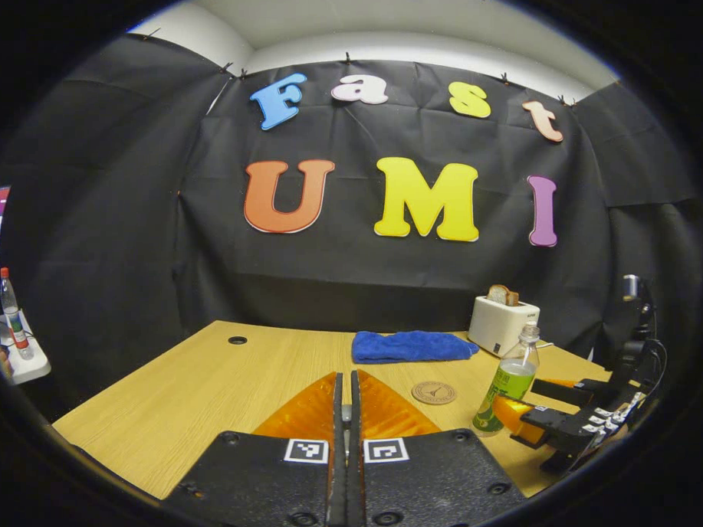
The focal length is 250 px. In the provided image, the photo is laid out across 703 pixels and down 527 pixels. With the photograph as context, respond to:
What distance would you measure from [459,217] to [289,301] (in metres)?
0.613

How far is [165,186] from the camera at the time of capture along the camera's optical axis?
647 mm

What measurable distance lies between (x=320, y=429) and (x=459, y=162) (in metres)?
0.887

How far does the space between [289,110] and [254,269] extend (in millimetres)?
732

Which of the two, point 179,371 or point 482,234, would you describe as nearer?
point 179,371

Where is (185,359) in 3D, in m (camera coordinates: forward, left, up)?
(0.408, 0.365, -0.237)

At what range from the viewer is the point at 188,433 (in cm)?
19.4

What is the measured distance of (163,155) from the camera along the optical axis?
1.999 ft

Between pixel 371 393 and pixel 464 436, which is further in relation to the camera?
pixel 371 393

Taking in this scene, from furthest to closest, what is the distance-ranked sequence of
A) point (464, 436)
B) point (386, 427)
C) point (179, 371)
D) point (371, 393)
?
point (179, 371) > point (371, 393) > point (386, 427) > point (464, 436)

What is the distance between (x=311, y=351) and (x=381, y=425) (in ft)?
1.749

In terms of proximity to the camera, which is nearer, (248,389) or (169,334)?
(248,389)

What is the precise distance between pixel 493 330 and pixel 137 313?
1056 millimetres

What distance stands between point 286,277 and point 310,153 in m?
0.494

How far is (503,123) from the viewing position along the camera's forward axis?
696 millimetres

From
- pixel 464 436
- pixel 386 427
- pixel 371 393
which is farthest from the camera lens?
pixel 371 393

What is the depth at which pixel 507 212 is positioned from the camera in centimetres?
69.2

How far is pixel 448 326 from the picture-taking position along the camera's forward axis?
72.1 centimetres

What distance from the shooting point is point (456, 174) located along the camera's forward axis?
0.717 m

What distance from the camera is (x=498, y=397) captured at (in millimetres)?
212

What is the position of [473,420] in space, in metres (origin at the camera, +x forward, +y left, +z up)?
(0.259, -0.185, -0.261)

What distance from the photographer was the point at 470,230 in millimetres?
708

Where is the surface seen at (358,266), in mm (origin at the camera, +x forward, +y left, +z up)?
(728, -21, -9)
